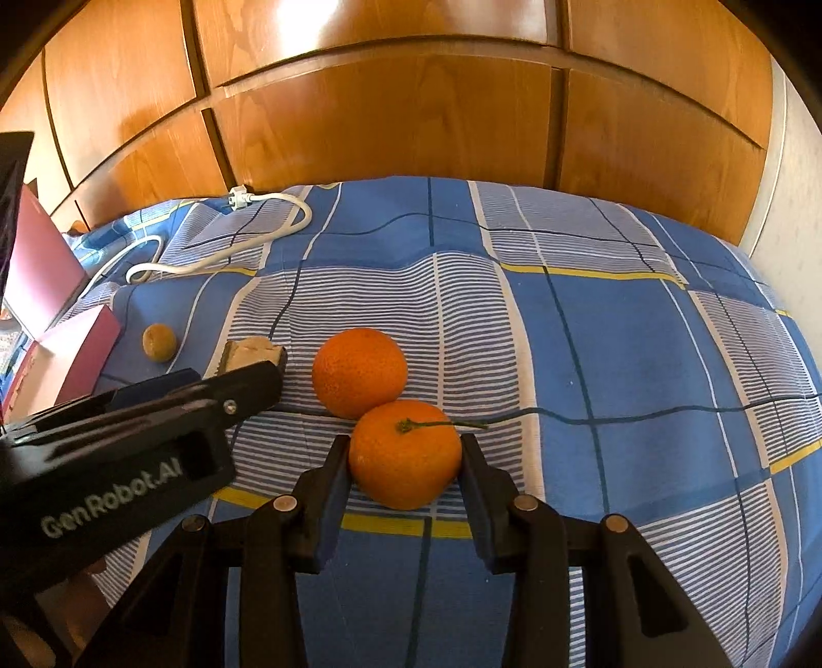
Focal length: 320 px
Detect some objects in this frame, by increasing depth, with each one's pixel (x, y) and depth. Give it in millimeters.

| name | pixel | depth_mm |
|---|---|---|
| small brown round fruit | [159, 341] | 159 |
| white cable | [260, 240] | 218 |

